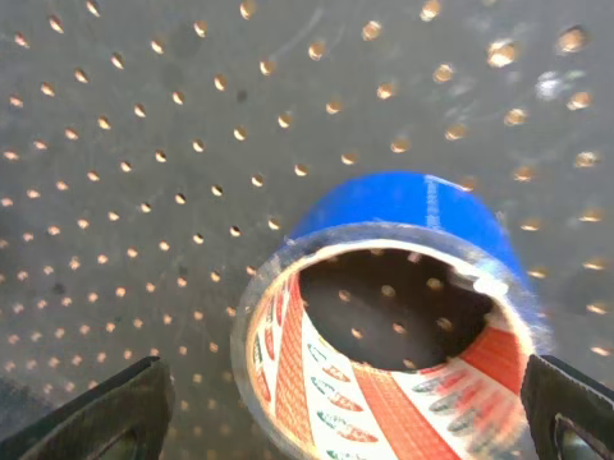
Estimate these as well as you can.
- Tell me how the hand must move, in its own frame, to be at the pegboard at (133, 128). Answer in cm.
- 8.5 centimetres left, then 3.3 centimetres up, then 8.6 centimetres forward.
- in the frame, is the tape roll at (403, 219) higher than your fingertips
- Yes.
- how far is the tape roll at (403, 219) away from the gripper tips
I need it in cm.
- 3.7 centimetres.
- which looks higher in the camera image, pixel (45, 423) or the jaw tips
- The jaw tips.
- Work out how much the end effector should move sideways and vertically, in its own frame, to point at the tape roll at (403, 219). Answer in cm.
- 1.3 centimetres right, then 2.8 centimetres up.
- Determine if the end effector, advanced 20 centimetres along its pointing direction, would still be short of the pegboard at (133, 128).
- No.
